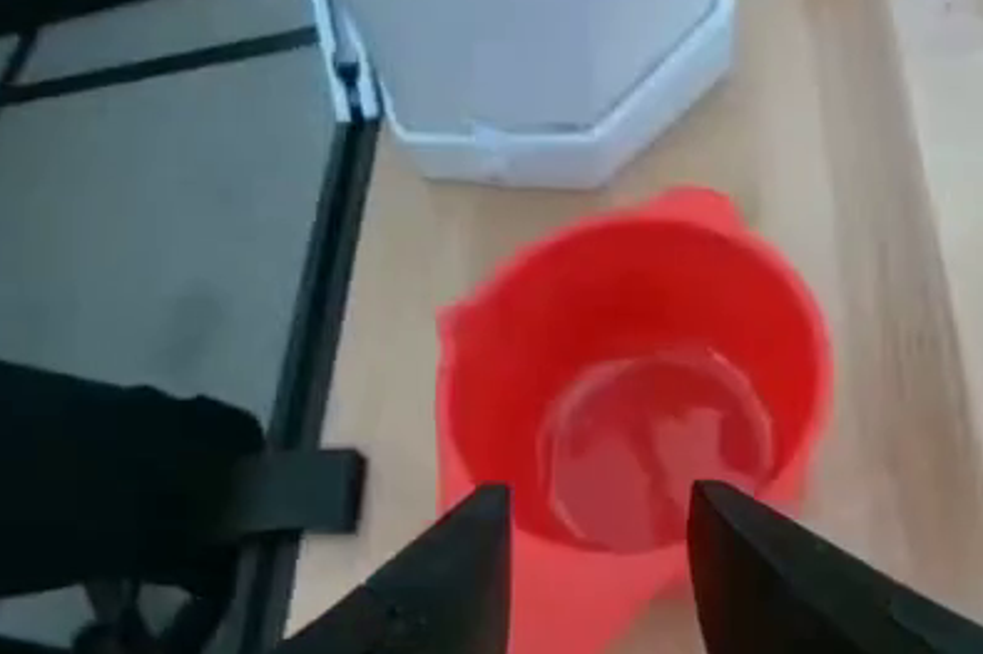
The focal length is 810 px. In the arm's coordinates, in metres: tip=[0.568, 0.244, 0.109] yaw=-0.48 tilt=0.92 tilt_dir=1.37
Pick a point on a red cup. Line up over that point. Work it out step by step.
Red cup: at (633, 366)
Where the gripper would land: (663, 598)
Gap right in the picture ≈ -0.012 m
Gap up in the picture ≈ 0.076 m
Picture right, in the arm's axes = (cos(yaw), sin(yaw)) = (cos(-0.48), sin(-0.48)) = (0.887, -0.462)
Picture up, in the arm's axes = (-sin(yaw), cos(yaw)) = (0.462, 0.887)
Move = gap right × picture right + gap up × picture up = -0.012 × (0.887, -0.462) + 0.076 × (0.462, 0.887) = (0.024, 0.073) m
Target = tip + move = (0.568, 0.244) + (0.024, 0.073) = (0.592, 0.317) m
Distance to move = √(0.024² + 0.073²) = 0.077 m
Lined up already (within 0.02 m)? 0.077 ≥ 0.02, so no
